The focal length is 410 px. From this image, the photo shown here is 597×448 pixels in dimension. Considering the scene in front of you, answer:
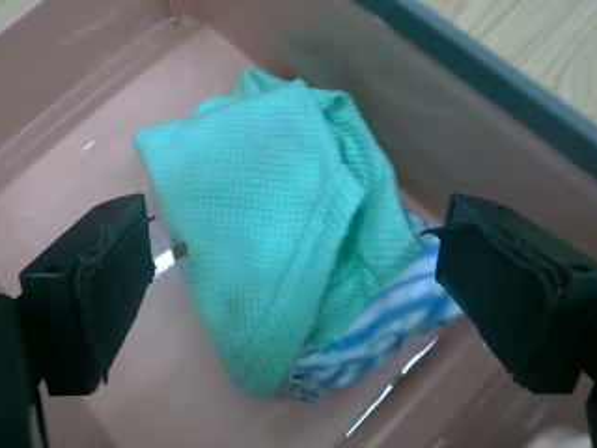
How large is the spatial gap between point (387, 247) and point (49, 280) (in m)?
0.106

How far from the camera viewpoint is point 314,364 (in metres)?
0.137

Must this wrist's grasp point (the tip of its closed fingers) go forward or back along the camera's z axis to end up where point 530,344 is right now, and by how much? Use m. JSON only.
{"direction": "back", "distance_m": 0.037}

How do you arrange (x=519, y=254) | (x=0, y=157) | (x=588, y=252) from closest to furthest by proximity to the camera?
(x=519, y=254)
(x=588, y=252)
(x=0, y=157)

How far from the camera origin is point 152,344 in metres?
0.180

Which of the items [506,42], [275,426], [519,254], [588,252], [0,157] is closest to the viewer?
[519,254]

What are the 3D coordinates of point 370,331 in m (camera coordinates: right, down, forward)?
(0.024, 0.036, 0.139)

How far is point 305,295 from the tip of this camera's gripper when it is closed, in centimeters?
2.6

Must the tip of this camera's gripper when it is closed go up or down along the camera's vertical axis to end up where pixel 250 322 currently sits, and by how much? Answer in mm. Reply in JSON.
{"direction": "down", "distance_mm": 25}

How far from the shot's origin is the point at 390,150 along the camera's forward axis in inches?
7.48

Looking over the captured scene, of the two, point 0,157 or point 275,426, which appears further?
point 0,157

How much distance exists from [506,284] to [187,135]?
0.125 meters

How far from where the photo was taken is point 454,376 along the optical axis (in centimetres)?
17.8

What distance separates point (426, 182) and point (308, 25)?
0.086 m

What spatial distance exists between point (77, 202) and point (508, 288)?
196mm

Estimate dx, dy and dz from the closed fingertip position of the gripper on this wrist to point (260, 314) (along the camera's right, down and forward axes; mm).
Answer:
(-13, 22, 18)

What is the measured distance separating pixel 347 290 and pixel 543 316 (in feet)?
0.239

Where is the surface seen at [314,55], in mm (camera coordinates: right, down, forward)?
(7, -77, 185)

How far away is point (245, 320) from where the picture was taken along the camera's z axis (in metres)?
0.133

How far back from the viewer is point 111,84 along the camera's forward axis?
0.219 meters

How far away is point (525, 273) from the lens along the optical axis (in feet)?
0.254

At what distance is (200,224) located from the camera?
146 mm

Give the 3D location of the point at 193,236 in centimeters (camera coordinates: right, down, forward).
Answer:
(-3.8, 0.4, 14.5)

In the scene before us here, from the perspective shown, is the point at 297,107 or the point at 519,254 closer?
the point at 519,254

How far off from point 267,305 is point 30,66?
0.568 ft

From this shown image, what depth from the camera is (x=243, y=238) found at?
0.473 feet

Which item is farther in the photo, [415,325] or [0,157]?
[0,157]
